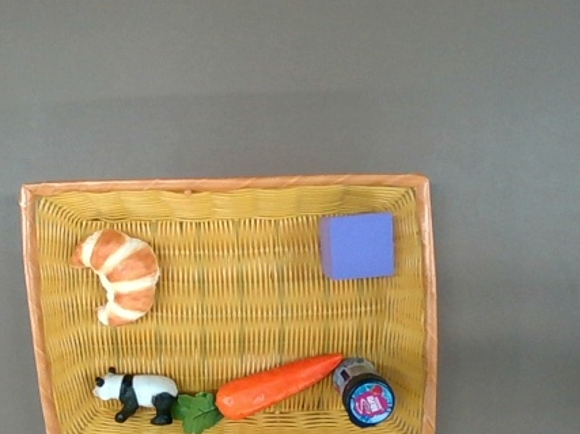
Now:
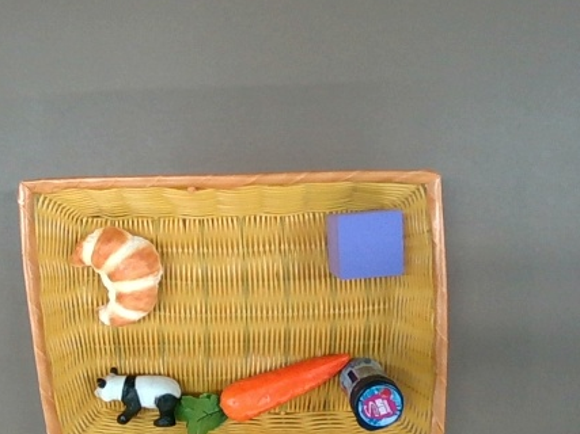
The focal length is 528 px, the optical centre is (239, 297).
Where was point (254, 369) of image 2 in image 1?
[249, 369]
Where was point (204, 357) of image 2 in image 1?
[200, 357]
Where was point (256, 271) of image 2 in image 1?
[250, 273]
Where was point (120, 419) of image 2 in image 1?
[117, 418]
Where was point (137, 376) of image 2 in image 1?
[135, 375]
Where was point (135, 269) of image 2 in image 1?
[132, 269]
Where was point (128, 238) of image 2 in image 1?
[126, 239]
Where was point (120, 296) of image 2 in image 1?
[118, 296]
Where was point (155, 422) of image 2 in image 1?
[152, 420]
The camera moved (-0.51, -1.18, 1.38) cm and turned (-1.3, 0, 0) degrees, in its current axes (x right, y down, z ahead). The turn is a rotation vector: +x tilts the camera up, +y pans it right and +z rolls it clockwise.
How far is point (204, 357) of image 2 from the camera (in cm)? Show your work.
In image 1: (200, 357)
Lens distortion: small
With the camera's turn undone = (200, 357) rotated by (1.3, 0, 0) degrees = (200, 345)
Shift in y = 345 - 357 = -12 px
Pixels from centre = 345 - 297 = 48 px
Depth = (focal length * move down - pixels from centre * move ahead) / shift = (528 * (-1.18) - 48 * 1.38) / (-12) = (-623.04 - 66.24) / (-12) = -689.28 / (-12) = 57.4 cm
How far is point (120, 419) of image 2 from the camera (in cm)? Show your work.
In image 1: (117, 418)
Lens distortion: small
With the camera's turn undone = (117, 418) rotated by (1.3, 0, 0) degrees = (118, 405)
Shift in y = 405 - 419 = -14 px
Pixels from centre = 405 - 297 = 108 px
Depth = (focal length * move down - pixels from centre * move ahead) / shift = (528 * (-1.18) - 108 * 1.38) / (-14) = (-623.04 - 149.04) / (-14) = -772.08 / (-14) = 55.1 cm
